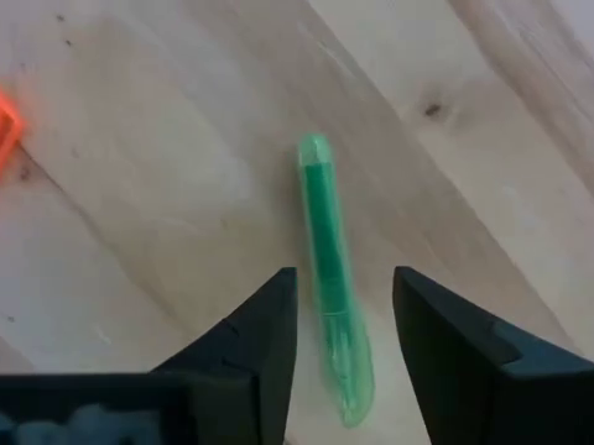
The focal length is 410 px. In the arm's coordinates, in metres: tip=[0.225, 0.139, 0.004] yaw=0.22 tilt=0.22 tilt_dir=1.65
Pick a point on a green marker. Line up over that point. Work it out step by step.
Green marker: at (348, 354)
Going straight down, the gripper lands at: (349, 276)
Offset right in the image ≈ 0.000 m
Offset up in the image ≈ -0.025 m
Image right, in the arm's axes = (cos(yaw), sin(yaw)) = (cos(0.22), sin(0.22)) = (0.976, 0.218)
Image up, in the arm's axes = (-sin(yaw), cos(yaw)) = (-0.218, 0.976)
Move = offset right × image right + offset up × image up = 0.000 × (0.976, 0.218) + (-0.025) × (-0.218, 0.976) = (0.005, -0.024) m
Goal = tip + move = (0.225, 0.139) + (0.005, -0.024) = (0.230, 0.115) m
Distance to move = √(0.005² + (-0.024)²) = 0.025 m
Lined up already (within 0.02 m)? 0.025 ≥ 0.02, so no
